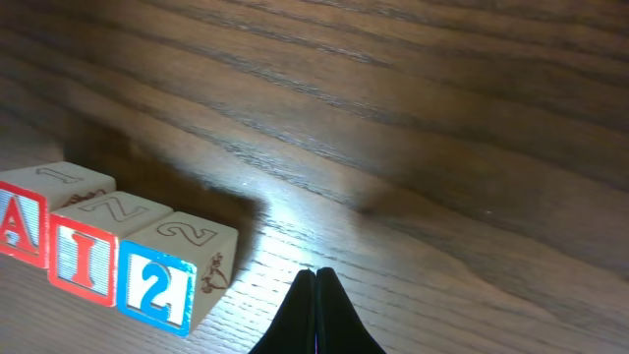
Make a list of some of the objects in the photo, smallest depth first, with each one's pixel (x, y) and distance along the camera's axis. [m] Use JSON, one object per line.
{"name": "wooden alphabet block", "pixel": [173, 271], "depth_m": 0.103}
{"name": "wooden alphabet block", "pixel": [85, 237], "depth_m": 0.109}
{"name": "wooden alphabet block", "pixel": [28, 196], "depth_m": 0.113}

